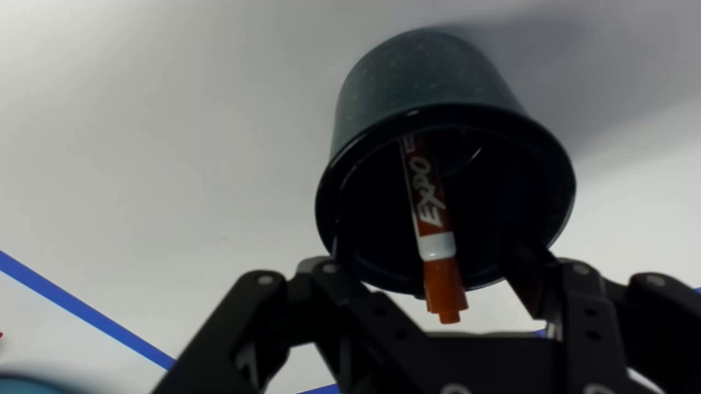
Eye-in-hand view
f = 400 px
Can you tell if the point at 567,173 is closer to the camera than the point at 504,340? (Y/N) Answer: N
Can you tell if the point at 38,52 is closer to the camera than the point at 122,291? (Y/N) Answer: Y
Can you tell if the point at 555,90 is closer to the camera than the point at 57,316? (Y/N) Answer: Y
